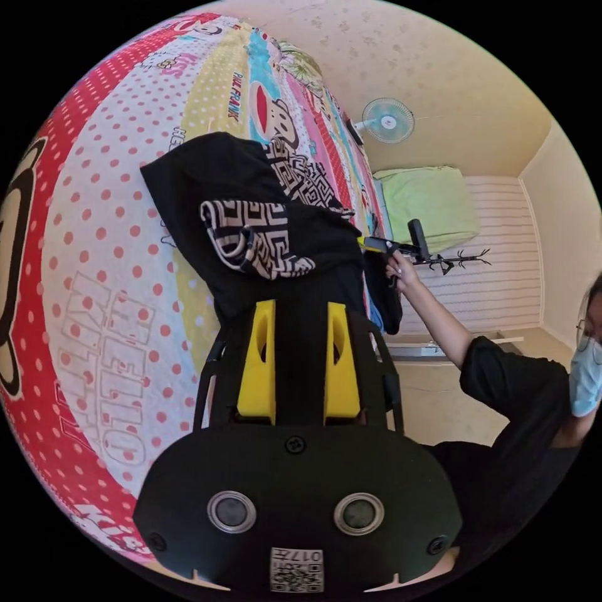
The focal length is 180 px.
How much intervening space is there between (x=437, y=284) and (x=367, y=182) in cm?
209.0

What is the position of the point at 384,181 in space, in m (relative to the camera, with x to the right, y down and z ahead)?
(1.057, -1.675, 1.865)

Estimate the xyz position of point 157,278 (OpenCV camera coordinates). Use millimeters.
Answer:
(-127, -25, 120)

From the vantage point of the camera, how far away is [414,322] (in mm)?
2642

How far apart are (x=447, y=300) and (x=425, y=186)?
5.519ft

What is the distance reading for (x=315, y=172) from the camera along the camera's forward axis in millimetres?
379

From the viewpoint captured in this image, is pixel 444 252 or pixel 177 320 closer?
pixel 177 320

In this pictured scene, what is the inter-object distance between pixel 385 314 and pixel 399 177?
7.340ft

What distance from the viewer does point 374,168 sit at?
1.802 meters

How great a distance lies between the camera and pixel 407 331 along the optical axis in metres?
2.751

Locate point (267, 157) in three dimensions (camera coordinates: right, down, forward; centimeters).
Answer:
(-6.2, -24.7, 22.6)

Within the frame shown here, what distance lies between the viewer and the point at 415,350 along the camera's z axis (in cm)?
207.1

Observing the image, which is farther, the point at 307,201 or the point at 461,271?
the point at 461,271

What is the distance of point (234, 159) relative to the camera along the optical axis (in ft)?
0.549

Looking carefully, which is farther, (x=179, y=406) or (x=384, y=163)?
(x=384, y=163)

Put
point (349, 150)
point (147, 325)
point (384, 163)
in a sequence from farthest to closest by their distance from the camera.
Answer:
point (384, 163), point (349, 150), point (147, 325)

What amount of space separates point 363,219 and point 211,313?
0.787m

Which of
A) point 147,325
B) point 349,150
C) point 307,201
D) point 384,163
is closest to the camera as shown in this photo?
point 147,325

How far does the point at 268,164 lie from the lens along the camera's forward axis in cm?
22.7

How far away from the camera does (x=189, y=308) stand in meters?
0.145

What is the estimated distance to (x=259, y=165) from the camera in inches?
8.05

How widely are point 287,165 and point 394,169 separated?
2.460 metres

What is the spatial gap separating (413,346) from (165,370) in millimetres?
2577
